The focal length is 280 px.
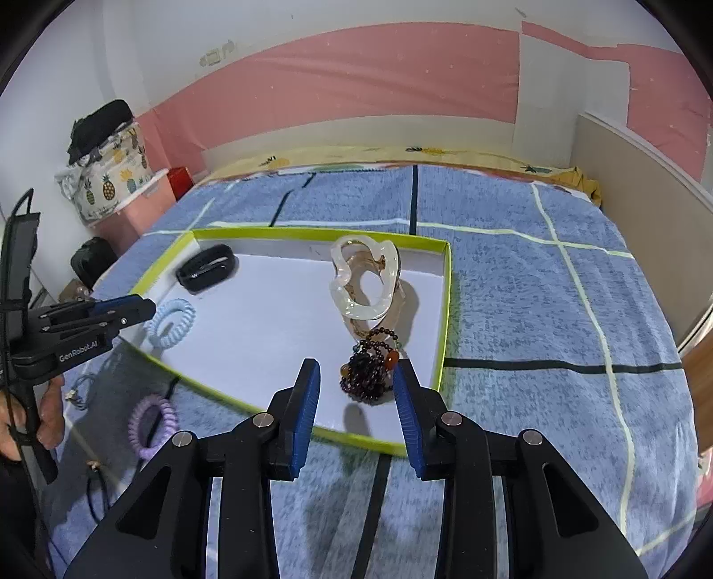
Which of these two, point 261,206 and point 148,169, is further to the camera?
point 148,169

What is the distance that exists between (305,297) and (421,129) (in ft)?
3.861

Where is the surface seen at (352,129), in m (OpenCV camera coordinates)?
(-0.009, -0.805, 1.122)

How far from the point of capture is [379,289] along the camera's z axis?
0.213 meters

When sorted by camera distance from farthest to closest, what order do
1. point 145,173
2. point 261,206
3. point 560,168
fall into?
point 145,173 > point 560,168 > point 261,206

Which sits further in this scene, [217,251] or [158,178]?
[158,178]

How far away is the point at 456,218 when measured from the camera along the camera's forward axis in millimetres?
274

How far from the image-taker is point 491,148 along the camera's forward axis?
100.2 cm

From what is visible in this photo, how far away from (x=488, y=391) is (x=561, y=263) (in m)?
0.168

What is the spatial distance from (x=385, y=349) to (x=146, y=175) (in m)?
1.554

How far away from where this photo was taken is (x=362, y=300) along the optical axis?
0.209 meters

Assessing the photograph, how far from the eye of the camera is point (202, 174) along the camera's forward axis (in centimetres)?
145.7

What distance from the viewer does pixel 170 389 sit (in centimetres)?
16.9

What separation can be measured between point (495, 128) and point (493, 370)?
123.3 cm

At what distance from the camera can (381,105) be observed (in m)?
1.001

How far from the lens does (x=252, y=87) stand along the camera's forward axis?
1013 mm

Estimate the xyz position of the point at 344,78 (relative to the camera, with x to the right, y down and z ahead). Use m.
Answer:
(-0.044, -0.988, 0.930)
